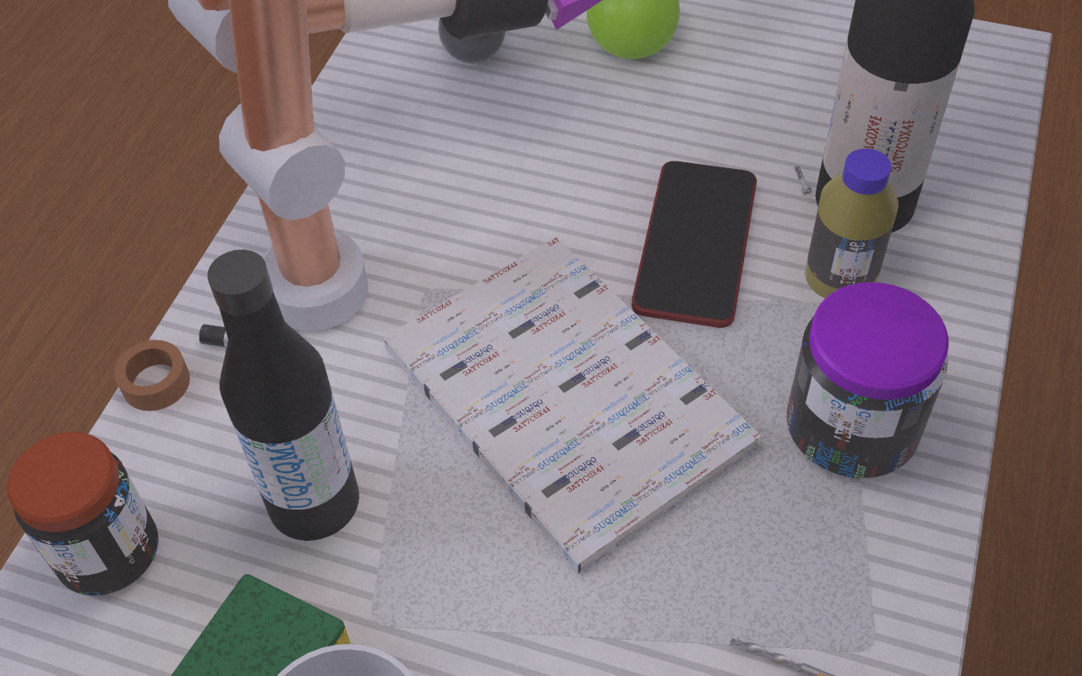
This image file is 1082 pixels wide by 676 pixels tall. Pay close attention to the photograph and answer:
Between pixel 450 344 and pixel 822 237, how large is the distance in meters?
0.269

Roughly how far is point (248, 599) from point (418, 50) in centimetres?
53.6

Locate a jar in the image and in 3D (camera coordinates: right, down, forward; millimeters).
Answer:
(83, 513), at (-260, 100, 727)

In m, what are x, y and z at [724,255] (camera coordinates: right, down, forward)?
(0.135, -0.061, 0.940)

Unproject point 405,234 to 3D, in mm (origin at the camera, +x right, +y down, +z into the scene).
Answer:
(-103, -79, 973)

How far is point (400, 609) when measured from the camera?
0.786 metres

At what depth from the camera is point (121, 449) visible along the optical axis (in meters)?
0.863

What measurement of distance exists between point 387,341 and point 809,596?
0.333 meters

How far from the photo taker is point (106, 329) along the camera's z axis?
1801 millimetres

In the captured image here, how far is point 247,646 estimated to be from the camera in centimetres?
73.5

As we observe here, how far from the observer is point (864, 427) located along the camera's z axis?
0.780 metres

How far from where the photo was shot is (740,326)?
91.1 cm

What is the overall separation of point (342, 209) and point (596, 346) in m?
0.242

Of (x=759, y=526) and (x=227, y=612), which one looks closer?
(x=227, y=612)

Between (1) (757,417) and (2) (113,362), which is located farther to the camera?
(2) (113,362)

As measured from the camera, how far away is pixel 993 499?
1.598 m

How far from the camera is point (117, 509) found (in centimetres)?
74.7

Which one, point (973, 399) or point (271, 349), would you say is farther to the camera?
point (973, 399)
